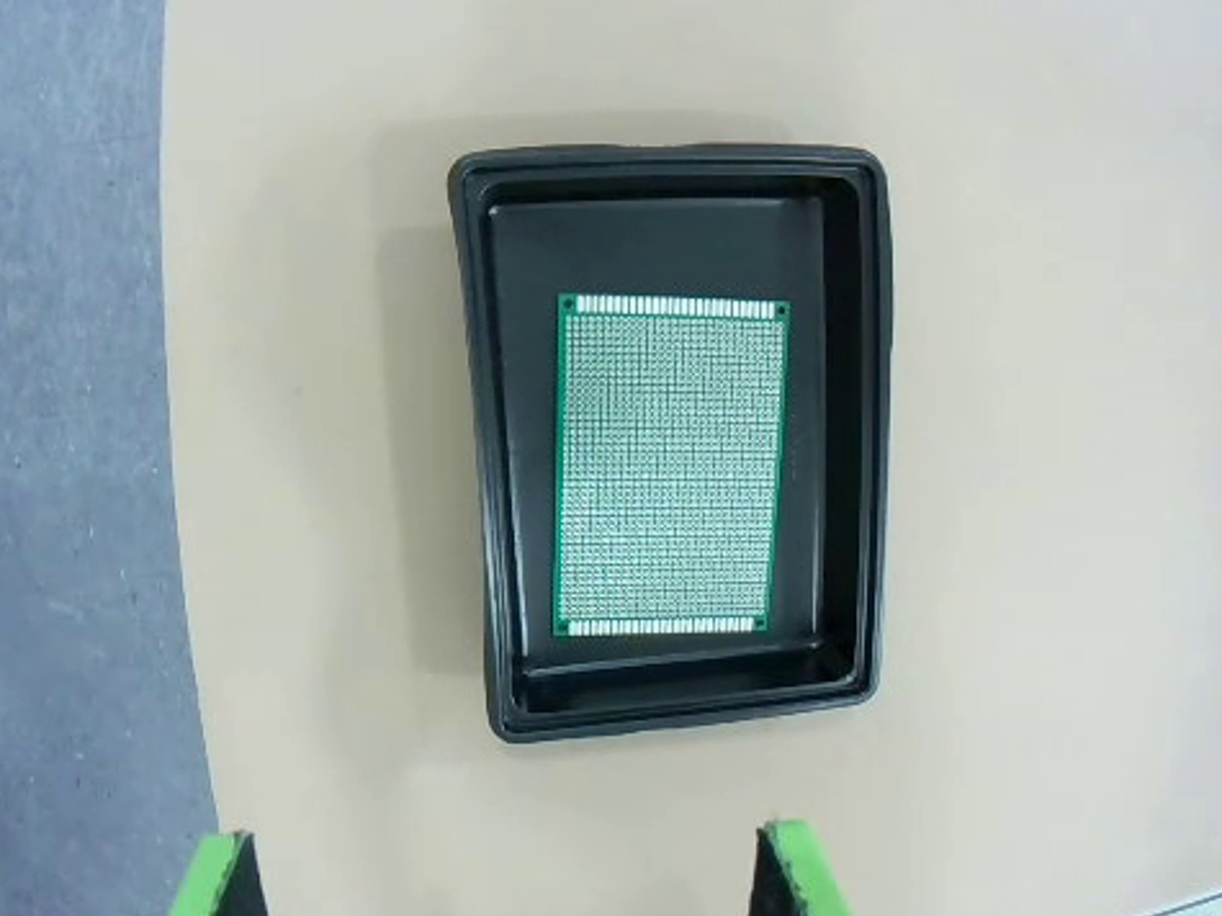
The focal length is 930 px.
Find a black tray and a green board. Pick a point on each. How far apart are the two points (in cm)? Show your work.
Black tray: pixel (688, 222), depth ~ 29.0 cm
Green board: pixel (670, 382), depth ~ 30.6 cm
Difference across the image ~ 5.2 cm
Depth difference = 30.6 - 29.0 = 1.6 cm
Distance = sqrt(difference across the image**2 + depth difference**2) = sqrt(5.2**2 + 1.6**2) = 5.4 cm
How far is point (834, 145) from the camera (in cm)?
25.8
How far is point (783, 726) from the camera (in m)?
0.350
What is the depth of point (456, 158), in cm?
28.2
